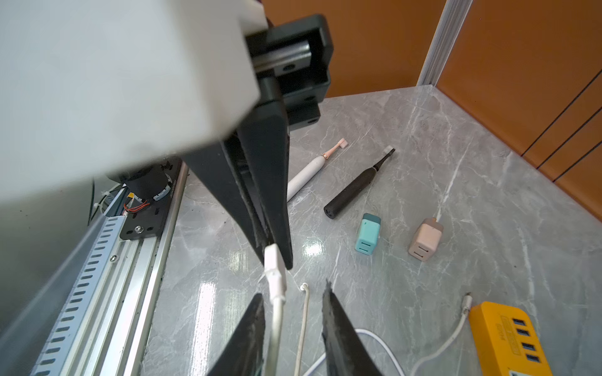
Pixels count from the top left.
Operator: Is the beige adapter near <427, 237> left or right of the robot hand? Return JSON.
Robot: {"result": "right"}
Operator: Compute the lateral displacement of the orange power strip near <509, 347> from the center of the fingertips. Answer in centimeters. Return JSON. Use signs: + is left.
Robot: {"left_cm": -22.9}
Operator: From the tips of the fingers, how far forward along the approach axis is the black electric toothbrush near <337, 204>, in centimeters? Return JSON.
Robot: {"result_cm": 25.1}
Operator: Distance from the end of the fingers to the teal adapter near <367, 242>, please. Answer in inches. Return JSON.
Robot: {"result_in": 9.2}
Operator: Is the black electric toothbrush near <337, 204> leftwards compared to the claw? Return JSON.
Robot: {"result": false}
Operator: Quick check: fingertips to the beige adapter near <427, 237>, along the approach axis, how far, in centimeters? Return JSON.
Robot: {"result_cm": 17.5}
